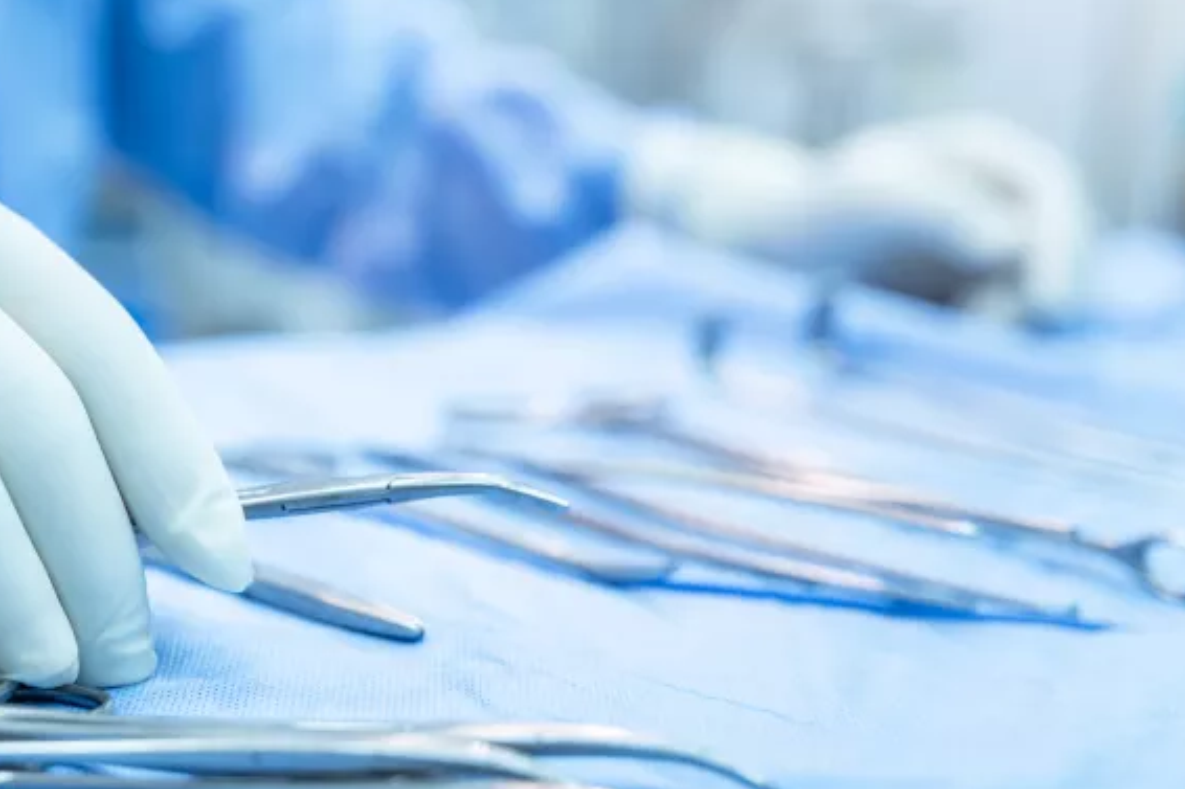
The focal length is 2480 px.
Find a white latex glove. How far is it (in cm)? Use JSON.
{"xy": [884, 206], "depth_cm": 88.8}
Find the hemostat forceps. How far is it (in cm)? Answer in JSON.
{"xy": [844, 492], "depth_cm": 57.9}
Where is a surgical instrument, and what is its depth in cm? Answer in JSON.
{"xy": [97, 723], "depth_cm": 41.4}
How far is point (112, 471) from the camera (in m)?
0.462
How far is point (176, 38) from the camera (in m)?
0.932
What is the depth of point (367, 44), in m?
0.954
